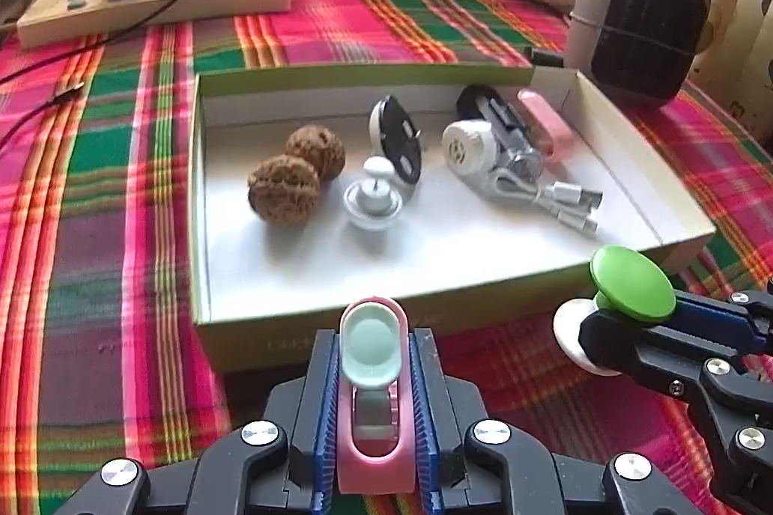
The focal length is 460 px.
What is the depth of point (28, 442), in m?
0.117
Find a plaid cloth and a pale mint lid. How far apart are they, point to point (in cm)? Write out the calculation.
Plaid cloth: at (40, 353), depth ≈ 14.0 cm
Pale mint lid: at (369, 343), depth ≈ 10.7 cm
Offset in the image plane ≈ 12.9 cm
Depth offset = 14.0 - 10.7 = 3.3 cm
Straight-line distance = sqrt(offset in the image plane^2 + depth offset^2) = sqrt(12.9^2 + 3.3^2) = 13.3 cm
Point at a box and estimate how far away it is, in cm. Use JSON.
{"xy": [465, 259], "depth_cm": 19.9}
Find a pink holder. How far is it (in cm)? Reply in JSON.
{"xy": [394, 471], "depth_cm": 9.1}
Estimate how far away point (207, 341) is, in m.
0.129
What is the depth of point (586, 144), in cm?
27.6
